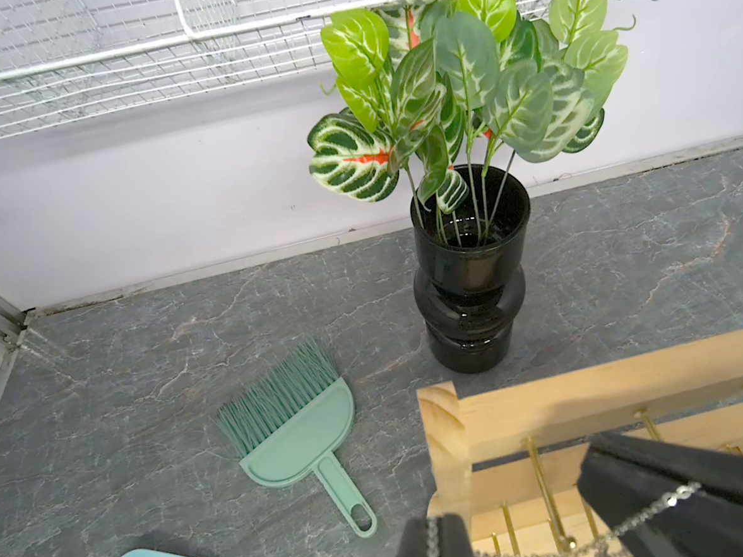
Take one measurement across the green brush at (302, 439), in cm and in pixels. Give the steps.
Physical size ≈ 18.4 cm
Edges: (264, 378), (363, 537)
Size in the image = √((363 − 264)² + (537 − 378)²) = 187 px
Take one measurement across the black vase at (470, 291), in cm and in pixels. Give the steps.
Physical size ≈ 16.9 cm
Edges: (470, 195), (470, 372)
Size in the image = 372 − 195 = 177 px
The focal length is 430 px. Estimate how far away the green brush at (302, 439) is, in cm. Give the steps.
Distance from the camera = focal length × physical size / size in the image = 430 × 18.4 / 187 = 42.3 cm
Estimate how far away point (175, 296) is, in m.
0.543
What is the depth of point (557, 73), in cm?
28.3
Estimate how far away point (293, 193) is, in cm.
53.6
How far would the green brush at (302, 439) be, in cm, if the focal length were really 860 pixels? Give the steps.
Distance from the camera = focal length × physical size / size in the image = 860 × 18.4 / 187 = 84.6 cm
